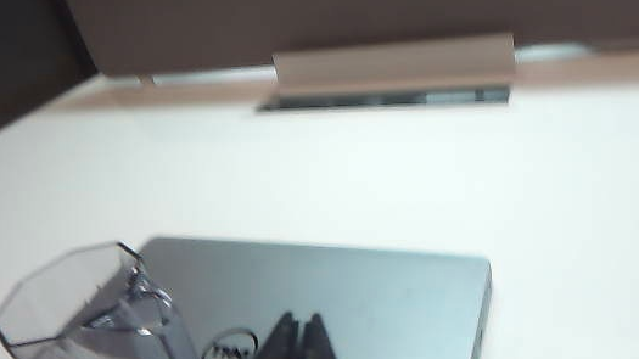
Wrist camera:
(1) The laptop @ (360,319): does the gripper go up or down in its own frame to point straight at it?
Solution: Go down.
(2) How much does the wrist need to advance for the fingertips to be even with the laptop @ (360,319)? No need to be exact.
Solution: Estimated 8 in.
